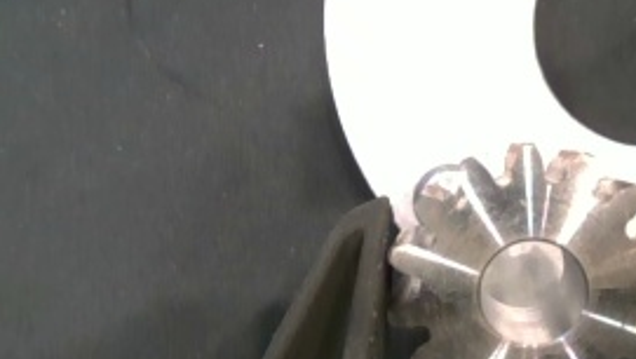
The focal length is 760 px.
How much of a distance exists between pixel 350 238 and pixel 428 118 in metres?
0.059

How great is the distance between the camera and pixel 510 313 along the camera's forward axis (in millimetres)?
103

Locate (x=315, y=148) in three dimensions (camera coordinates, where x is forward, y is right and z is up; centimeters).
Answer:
(17.3, 0.0, 0.6)

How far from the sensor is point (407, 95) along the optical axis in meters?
0.160

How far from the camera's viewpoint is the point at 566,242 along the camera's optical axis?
0.101 m

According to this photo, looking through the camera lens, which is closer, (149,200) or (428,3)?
(428,3)

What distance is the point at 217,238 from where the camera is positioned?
0.181 m

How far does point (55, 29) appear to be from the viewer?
0.184m

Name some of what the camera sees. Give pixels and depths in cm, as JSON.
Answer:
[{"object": "gear", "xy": [533, 289], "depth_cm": 10.2}]

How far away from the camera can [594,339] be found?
10.1 cm

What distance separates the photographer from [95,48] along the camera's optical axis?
0.182m

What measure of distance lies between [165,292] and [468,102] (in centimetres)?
8.3

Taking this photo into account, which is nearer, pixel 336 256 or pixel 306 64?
pixel 336 256

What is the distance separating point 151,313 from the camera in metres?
0.186

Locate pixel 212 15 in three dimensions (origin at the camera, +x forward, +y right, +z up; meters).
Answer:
(0.175, -0.022, 0.035)

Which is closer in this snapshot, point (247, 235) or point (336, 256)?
point (336, 256)

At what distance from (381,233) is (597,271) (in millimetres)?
31

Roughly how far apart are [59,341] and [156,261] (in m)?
0.032
